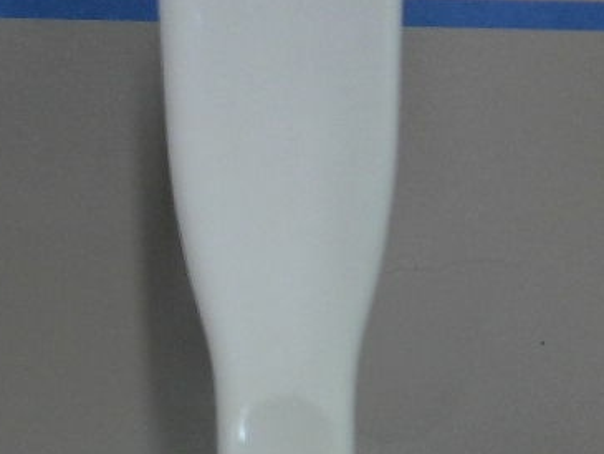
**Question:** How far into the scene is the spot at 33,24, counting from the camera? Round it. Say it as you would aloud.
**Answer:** Twenty-seven centimetres

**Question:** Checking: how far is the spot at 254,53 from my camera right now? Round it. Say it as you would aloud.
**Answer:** Fourteen centimetres

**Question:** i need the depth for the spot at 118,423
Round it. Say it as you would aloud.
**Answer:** Twenty-nine centimetres

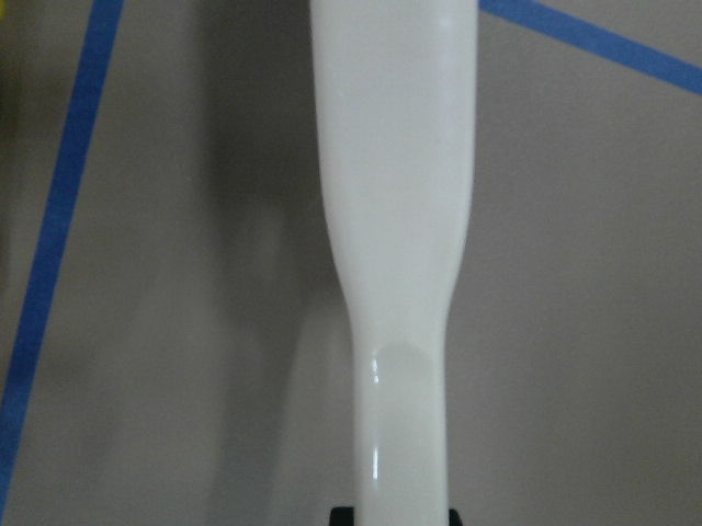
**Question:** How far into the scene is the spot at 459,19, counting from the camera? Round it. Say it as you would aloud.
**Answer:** Eleven centimetres

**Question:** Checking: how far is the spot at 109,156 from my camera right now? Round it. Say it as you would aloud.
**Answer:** Eighteen centimetres

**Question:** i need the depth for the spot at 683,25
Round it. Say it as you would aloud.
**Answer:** Twenty centimetres

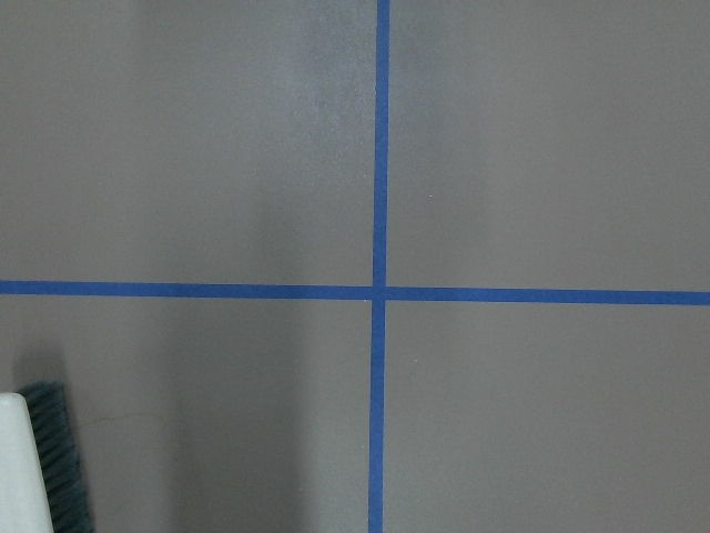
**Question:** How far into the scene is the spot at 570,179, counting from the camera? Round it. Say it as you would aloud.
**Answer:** Thirty-eight centimetres

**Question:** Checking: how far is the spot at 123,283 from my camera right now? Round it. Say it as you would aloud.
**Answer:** Thirty-seven centimetres

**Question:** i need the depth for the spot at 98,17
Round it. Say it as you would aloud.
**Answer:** Thirty-nine centimetres

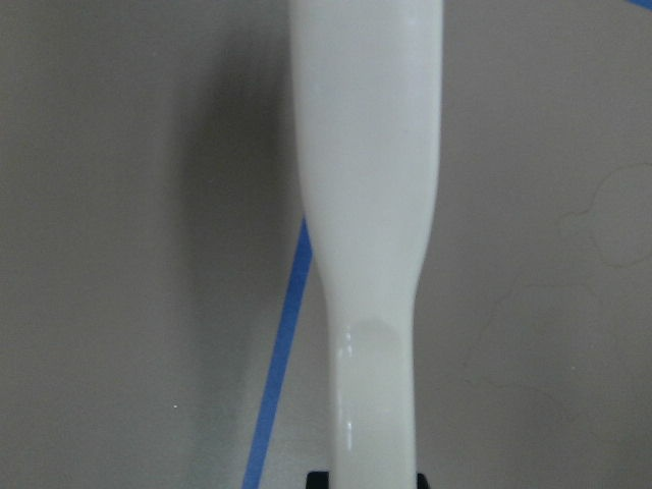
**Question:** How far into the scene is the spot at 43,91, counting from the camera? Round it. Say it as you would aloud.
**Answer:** Twenty-three centimetres

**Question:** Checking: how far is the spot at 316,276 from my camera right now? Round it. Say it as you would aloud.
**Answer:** Twenty-seven centimetres

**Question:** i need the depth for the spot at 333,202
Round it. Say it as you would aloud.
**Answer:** Thirteen centimetres

